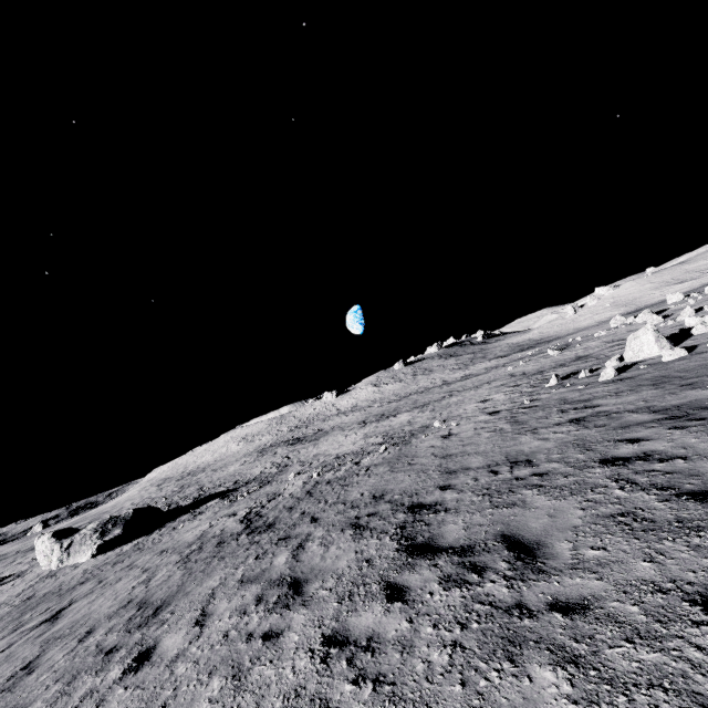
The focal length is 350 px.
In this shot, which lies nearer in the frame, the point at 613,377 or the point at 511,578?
the point at 511,578

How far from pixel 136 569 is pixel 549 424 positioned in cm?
1566

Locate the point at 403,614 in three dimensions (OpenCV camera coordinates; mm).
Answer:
(636, 3366, 4574)

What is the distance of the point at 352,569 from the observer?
6402 millimetres

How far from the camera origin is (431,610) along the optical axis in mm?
4445

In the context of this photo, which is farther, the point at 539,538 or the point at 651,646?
the point at 539,538

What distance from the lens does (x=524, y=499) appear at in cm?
653

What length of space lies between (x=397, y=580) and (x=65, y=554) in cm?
2748

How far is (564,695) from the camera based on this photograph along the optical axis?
9.22ft

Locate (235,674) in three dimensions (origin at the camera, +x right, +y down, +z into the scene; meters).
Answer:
(-1.57, 4.23, 4.68)

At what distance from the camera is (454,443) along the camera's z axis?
13.6 meters

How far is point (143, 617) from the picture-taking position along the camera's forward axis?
8008mm

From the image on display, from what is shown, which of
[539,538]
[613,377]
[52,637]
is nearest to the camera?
[539,538]

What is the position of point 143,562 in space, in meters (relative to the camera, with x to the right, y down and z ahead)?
(-8.43, 8.34, 14.16)

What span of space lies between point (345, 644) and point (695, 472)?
5.54 meters

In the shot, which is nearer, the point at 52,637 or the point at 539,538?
the point at 539,538

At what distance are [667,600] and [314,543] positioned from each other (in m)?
6.85

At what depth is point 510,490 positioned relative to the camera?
23.5 ft

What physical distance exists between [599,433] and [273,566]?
27.1 feet

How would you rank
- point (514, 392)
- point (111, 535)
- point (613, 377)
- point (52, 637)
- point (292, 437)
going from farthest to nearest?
point (292, 437)
point (111, 535)
point (514, 392)
point (613, 377)
point (52, 637)

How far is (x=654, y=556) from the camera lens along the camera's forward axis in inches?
154

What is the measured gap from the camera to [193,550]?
42.0ft

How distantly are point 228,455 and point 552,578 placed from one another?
3050 inches
